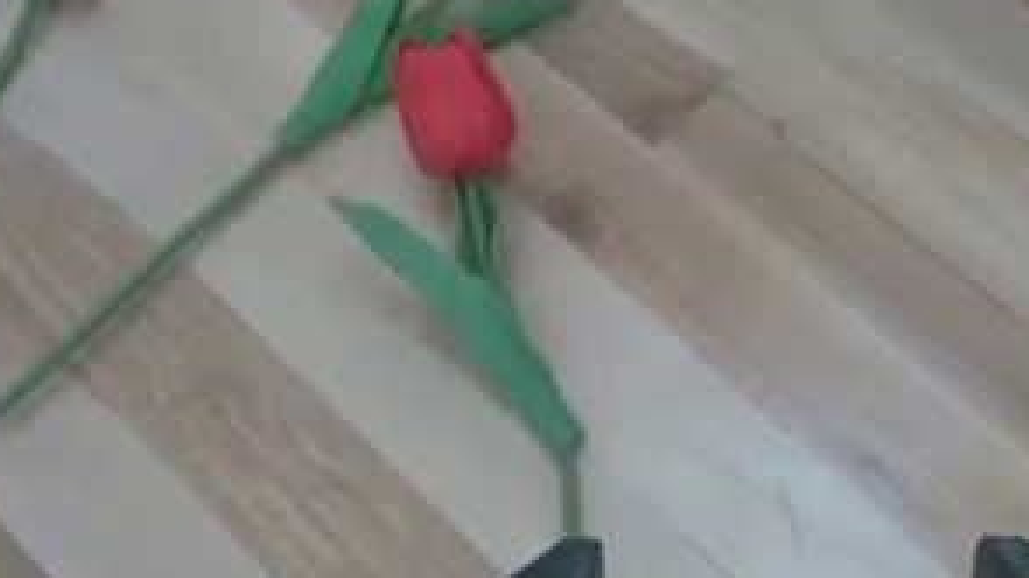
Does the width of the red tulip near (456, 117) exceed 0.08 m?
no
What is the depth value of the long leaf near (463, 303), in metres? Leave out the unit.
0.341
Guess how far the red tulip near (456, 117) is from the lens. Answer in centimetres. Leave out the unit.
34.8
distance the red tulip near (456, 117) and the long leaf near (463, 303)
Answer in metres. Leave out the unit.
0.058
